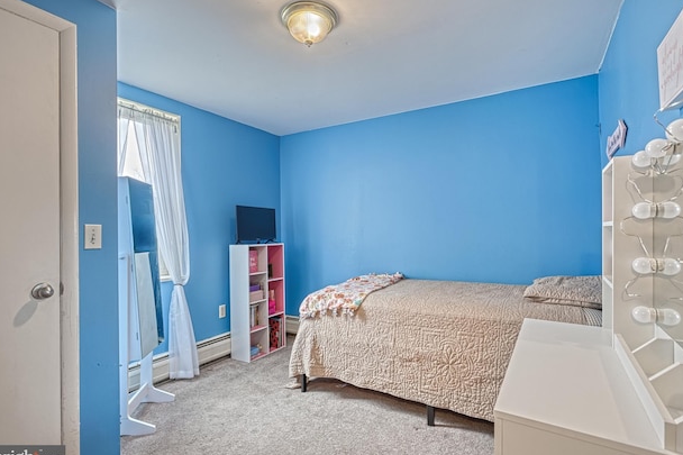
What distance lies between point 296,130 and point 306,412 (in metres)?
2.90

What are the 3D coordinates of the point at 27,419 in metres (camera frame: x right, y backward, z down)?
(-1.21, -1.26, 0.74)

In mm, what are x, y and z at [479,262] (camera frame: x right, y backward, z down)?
(1233, -2859, 312)

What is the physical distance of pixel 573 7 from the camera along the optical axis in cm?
167

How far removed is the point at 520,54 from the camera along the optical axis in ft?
7.02

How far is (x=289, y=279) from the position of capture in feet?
12.7

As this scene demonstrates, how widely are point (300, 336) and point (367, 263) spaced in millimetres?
1212

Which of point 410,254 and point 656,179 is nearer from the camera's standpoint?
point 656,179

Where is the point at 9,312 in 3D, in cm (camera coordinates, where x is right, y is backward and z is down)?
(-123, -122, 32)

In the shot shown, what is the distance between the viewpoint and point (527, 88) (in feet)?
8.69

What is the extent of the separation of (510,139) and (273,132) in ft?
8.26

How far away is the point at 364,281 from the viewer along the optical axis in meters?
2.90

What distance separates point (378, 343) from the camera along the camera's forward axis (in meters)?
2.18

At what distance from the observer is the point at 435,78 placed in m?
2.47

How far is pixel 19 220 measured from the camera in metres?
1.25

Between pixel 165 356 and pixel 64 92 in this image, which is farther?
pixel 165 356

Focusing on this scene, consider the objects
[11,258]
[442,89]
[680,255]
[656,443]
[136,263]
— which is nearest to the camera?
[656,443]

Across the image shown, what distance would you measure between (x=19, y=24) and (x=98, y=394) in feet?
5.26

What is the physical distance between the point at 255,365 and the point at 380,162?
2.30 metres

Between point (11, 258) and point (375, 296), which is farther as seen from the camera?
point (375, 296)

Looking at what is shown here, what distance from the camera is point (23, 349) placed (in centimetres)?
125

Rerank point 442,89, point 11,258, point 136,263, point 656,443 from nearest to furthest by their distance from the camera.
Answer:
1. point 656,443
2. point 11,258
3. point 136,263
4. point 442,89

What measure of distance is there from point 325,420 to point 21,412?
4.81 feet
